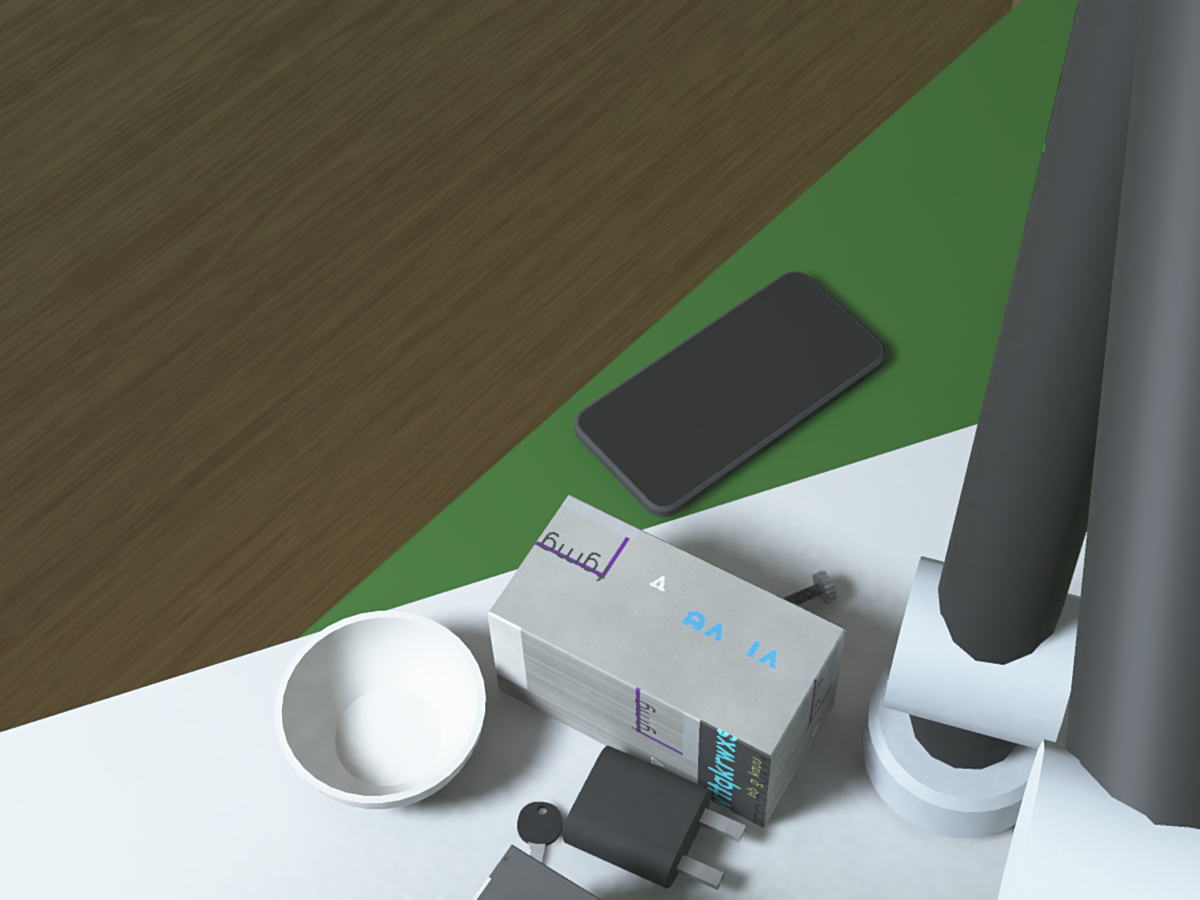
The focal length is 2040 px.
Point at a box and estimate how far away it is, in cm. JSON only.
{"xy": [666, 657], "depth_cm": 80.1}
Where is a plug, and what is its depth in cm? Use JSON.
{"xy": [645, 820], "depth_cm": 81.4}
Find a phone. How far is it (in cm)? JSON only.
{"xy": [728, 393], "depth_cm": 94.3}
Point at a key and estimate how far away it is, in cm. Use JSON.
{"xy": [539, 827], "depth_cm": 83.5}
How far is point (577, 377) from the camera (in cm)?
174.4
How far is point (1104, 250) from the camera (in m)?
0.61
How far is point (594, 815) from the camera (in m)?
0.82
